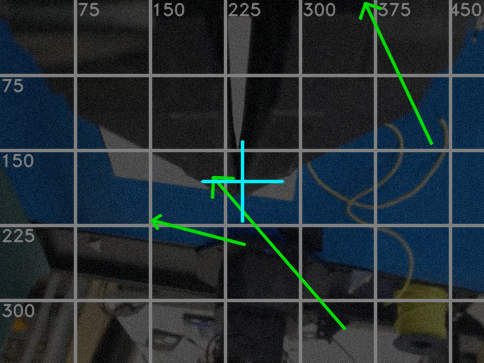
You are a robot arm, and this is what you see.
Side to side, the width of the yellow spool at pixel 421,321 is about 64 millimeters.
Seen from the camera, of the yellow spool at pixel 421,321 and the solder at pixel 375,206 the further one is the yellow spool.
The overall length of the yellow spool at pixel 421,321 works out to 96 millimeters.
